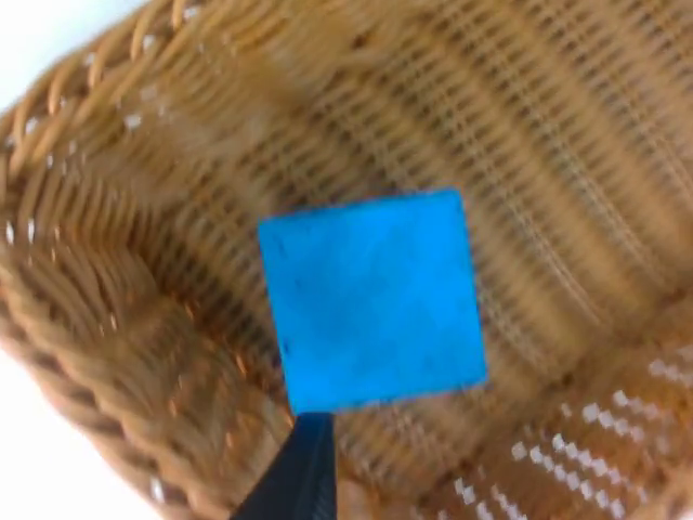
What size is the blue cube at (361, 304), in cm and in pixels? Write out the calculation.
Actual size: about 4.9 cm
Opposite edges: (274, 319), (473, 285)
Size in the image = sqrt((473 - 274)^2 + (319 - 285)^2) = 202 px
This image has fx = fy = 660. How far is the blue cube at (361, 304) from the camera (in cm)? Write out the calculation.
Distance from the camera = focal length * actual size / size in the image = 660 * 4.9 / 202 = 16.0 cm
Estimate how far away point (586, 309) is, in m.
0.223
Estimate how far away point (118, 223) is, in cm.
19.5
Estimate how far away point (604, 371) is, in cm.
21.6
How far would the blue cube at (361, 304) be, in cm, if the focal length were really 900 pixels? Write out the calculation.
Distance from the camera = focal length * actual size / size in the image = 900 * 4.9 / 202 = 21.8 cm
